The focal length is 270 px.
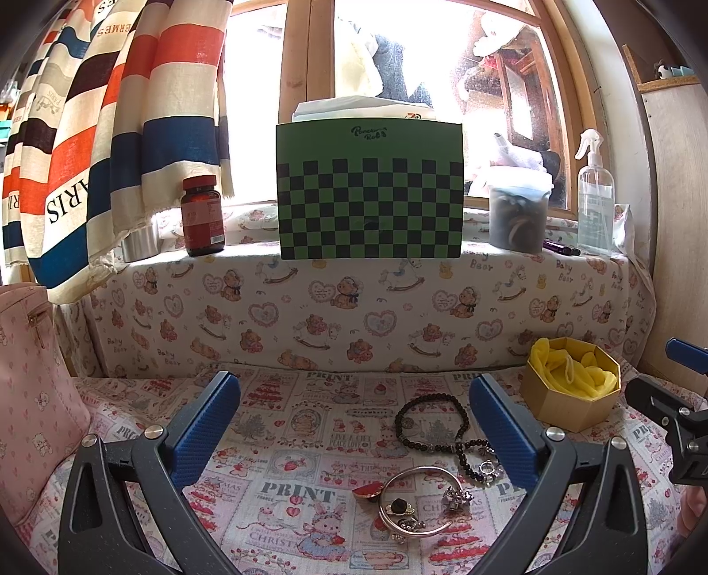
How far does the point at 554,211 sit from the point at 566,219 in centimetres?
3.0

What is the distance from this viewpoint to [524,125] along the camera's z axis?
2.147 feet

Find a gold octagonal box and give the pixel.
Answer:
(571, 389)

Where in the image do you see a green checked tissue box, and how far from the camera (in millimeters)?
(370, 195), 228 millimeters

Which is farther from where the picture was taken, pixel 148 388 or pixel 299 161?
pixel 148 388

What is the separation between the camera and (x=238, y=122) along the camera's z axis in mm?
391

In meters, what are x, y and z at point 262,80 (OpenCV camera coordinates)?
(-0.174, -0.415, 0.380)

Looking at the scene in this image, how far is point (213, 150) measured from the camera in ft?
0.925

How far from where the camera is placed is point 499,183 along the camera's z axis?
11.06 inches

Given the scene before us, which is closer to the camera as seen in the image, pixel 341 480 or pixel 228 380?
pixel 228 380

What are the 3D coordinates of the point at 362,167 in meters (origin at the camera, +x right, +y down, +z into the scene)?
(0.009, -0.112, 0.219)

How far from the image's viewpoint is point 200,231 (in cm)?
29.1

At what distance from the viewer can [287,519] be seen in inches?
5.04

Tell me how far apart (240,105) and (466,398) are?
1.969 feet

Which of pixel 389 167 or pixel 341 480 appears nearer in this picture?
pixel 341 480

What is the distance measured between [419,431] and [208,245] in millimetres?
312

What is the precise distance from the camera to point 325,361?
317 mm

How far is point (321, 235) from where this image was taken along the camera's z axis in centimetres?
24.4

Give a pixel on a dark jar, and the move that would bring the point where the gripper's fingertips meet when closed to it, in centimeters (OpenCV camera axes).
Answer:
[518, 212], offset (20.0, -13.4, 14.2)

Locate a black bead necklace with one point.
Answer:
(432, 420)

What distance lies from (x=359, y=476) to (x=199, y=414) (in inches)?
5.90

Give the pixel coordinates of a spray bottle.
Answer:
(595, 208)

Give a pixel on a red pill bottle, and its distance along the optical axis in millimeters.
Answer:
(202, 217), 288 millimeters
